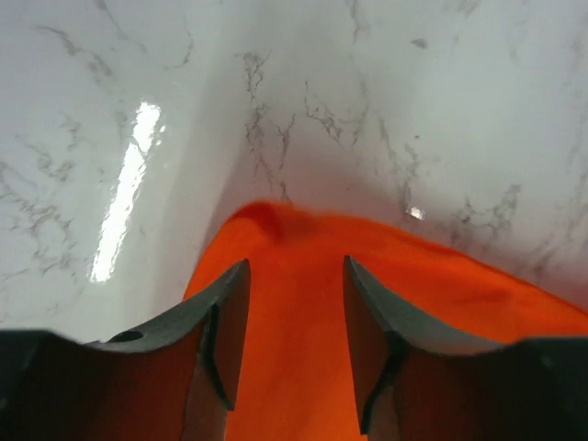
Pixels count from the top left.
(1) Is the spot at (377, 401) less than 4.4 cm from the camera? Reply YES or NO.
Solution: NO
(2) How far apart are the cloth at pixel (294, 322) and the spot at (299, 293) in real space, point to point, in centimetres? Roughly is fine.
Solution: 2
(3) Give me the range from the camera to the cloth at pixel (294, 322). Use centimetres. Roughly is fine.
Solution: 26
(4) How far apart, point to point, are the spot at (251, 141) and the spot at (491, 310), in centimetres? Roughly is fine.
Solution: 24
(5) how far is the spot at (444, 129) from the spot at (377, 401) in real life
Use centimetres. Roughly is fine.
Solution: 23
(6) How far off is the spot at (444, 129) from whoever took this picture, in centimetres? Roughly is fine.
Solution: 26
